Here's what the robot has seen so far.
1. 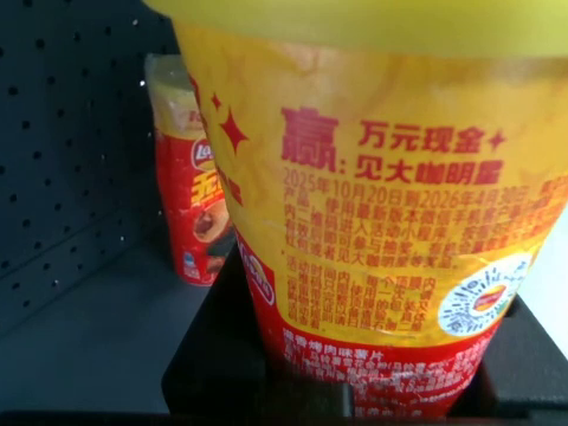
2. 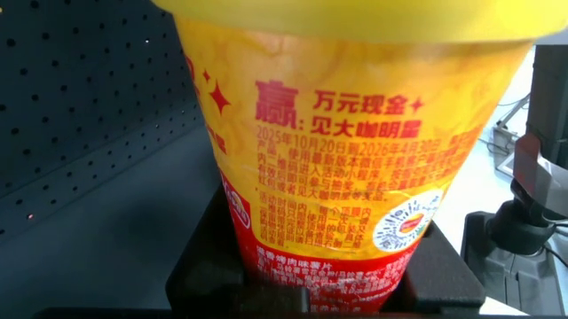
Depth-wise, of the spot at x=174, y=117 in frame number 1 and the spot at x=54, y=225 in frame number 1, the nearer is the spot at x=174, y=117 in frame number 1.
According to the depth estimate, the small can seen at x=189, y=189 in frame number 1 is 12.2 in from the camera.
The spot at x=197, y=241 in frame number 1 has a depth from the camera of 13.7 in.
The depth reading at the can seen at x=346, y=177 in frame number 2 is 1.8 in.
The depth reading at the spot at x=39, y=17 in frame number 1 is 9.8 in.
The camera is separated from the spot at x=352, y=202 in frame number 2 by 2.0 in.
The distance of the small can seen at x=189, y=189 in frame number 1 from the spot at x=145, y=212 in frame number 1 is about 4.6 in.
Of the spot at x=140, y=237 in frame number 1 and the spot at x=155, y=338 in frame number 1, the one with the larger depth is the spot at x=140, y=237 in frame number 1.
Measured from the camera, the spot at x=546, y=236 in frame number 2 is 16.1 in away.
